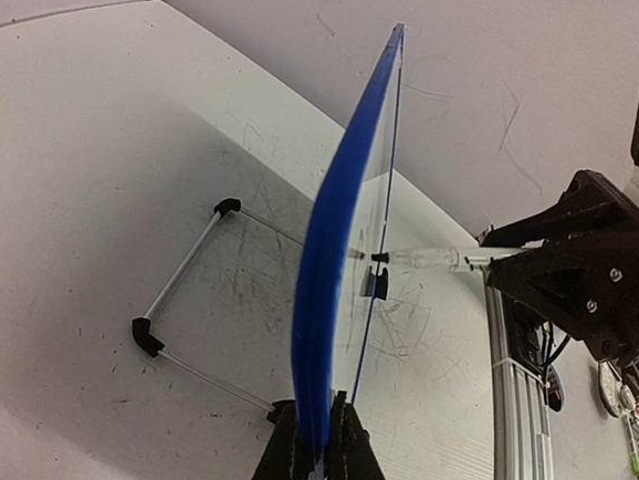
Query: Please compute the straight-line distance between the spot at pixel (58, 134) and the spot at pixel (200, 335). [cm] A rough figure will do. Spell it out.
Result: twenty-one centimetres
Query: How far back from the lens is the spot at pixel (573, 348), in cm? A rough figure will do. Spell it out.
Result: fifty-nine centimetres
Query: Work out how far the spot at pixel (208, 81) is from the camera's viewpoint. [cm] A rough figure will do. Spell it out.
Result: forty-four centimetres
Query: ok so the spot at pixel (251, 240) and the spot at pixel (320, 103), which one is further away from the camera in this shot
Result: the spot at pixel (320, 103)
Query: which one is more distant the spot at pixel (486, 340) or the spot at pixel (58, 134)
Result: the spot at pixel (486, 340)
